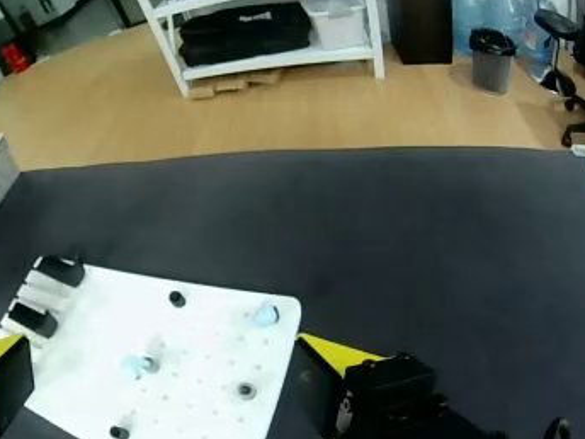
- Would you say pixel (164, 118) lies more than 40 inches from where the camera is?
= yes
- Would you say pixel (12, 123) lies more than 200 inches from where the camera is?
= no
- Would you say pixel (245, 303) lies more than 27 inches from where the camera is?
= no
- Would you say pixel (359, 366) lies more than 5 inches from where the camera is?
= no
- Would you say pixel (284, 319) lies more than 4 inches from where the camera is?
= yes
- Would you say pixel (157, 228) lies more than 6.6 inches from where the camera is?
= yes
